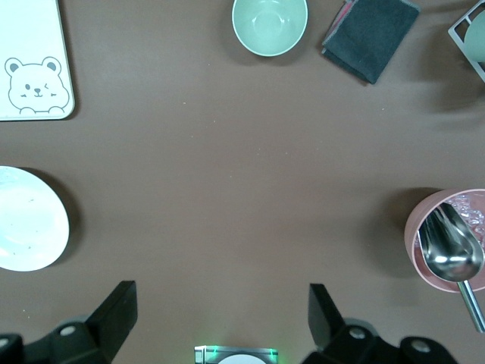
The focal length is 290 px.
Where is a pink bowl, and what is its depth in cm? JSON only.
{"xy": [432, 201], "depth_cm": 52.8}
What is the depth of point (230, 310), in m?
0.664
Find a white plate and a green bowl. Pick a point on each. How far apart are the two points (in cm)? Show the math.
White plate: pixel (34, 223), depth ≈ 61.4 cm
Green bowl: pixel (270, 26), depth ≈ 51.3 cm
Difference across the image ≈ 60.7 cm
Depth difference = 61.4 − 51.3 = 10.1 cm
Distance = √(difference across the image² + depth difference²) = √(60.7² + 10.1²) = 61.5 cm
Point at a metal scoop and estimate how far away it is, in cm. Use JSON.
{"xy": [452, 249], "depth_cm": 53.6}
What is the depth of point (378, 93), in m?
0.542
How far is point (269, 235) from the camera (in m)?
0.616
